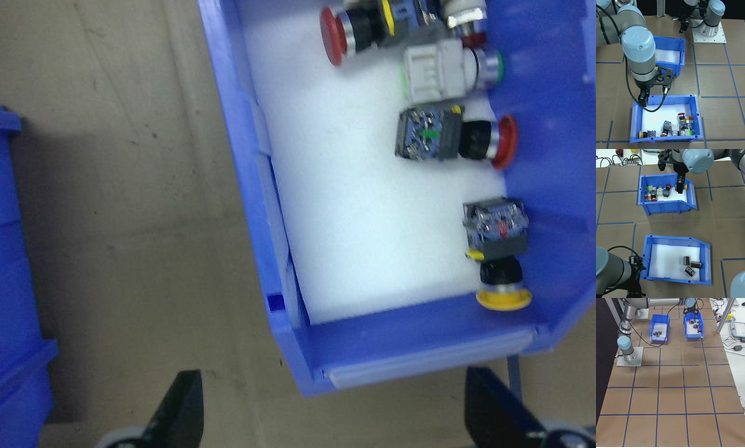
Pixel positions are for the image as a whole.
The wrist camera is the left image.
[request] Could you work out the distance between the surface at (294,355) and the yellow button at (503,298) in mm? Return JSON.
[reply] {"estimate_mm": 167}
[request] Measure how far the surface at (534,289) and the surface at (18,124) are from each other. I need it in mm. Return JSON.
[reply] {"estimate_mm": 420}
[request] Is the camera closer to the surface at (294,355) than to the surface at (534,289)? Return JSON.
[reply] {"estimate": true}
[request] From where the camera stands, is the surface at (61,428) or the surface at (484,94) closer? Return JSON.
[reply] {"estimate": "surface at (484,94)"}
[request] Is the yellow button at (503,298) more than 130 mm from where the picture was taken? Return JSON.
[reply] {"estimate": true}
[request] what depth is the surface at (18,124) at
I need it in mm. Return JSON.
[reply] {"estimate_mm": 345}
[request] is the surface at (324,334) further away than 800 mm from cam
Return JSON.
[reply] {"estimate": false}
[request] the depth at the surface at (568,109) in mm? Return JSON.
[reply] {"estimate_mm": 249}
